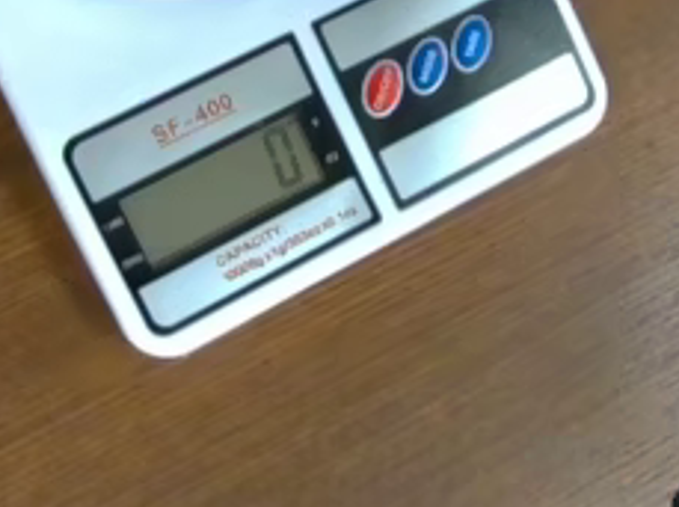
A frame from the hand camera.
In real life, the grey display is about 5.1cm long.
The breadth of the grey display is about 1.8cm.
